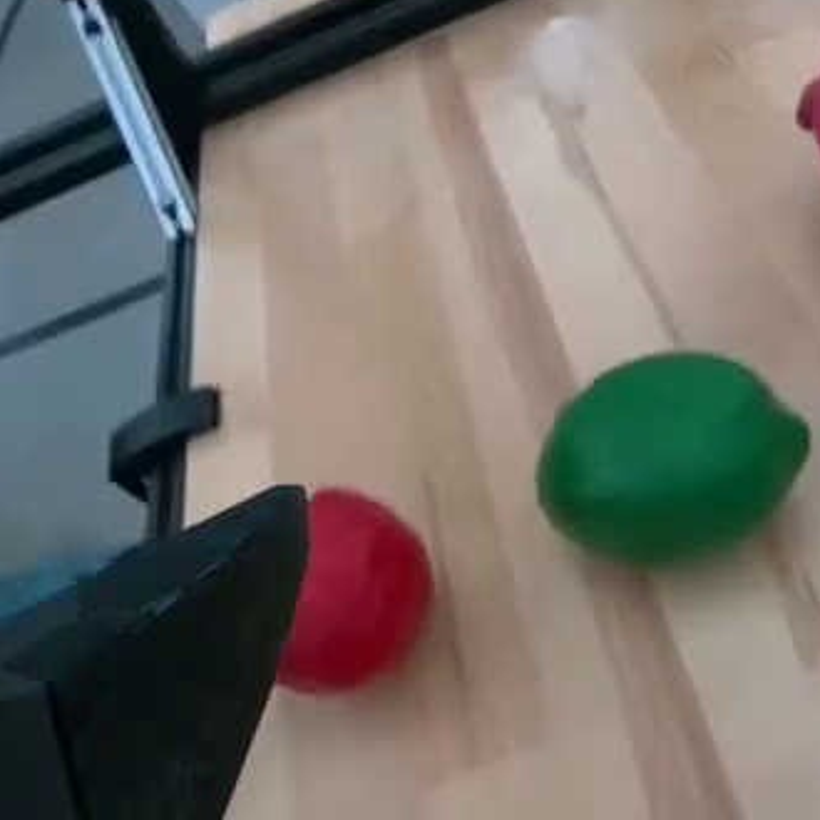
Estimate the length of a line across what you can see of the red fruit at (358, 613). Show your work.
Actual span: about 6.0 cm
Opposite edges: (343, 690), (380, 502)
Span in pixels = sqrt((380 - 343)^2 + (690 - 502)^2) = 192 px
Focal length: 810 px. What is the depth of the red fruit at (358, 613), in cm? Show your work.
Distance from the camera = focal length * actual span / span in pixels = 810 * 6.0 / 192 = 25.3 cm
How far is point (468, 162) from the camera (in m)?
0.441
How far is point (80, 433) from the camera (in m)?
1.641
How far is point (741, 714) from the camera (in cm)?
23.9
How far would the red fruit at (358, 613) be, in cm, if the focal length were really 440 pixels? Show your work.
Distance from the camera = focal length * actual span / span in pixels = 440 * 6.0 / 192 = 13.8 cm
